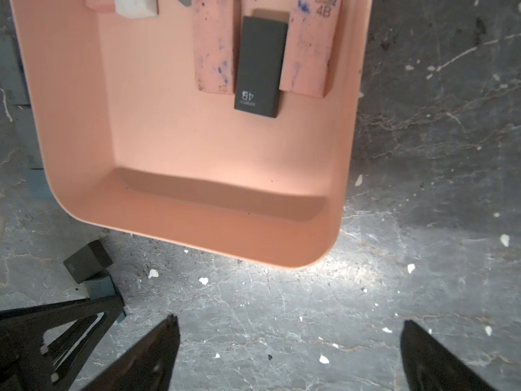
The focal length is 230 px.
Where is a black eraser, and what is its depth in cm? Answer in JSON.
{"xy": [262, 44], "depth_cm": 12.3}
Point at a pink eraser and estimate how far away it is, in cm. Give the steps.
Pixel: (314, 14)
Opposite edges: (286, 41), (331, 49)
Apparent size = √((331 - 286)² + (49 - 41)²) = 46 px
Real size ≈ 2.4 cm
Distance from the camera = focal length × real size / apparent size = 230 × 2.4 / 46 = 12.0 cm
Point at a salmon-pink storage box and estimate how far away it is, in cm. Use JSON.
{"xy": [164, 165], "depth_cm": 16.9}
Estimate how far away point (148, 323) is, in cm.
22.1
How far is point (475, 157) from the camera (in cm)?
12.2
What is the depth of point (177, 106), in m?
0.155
